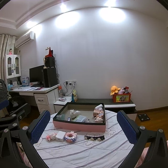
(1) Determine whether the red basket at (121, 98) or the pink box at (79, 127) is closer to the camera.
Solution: the pink box
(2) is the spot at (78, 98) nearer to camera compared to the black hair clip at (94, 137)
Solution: nope
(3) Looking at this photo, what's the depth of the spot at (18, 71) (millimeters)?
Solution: 1807mm
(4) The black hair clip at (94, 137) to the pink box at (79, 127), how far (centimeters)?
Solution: 9cm
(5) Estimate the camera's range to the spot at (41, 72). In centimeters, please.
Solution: 153cm
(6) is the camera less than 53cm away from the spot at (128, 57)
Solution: nope
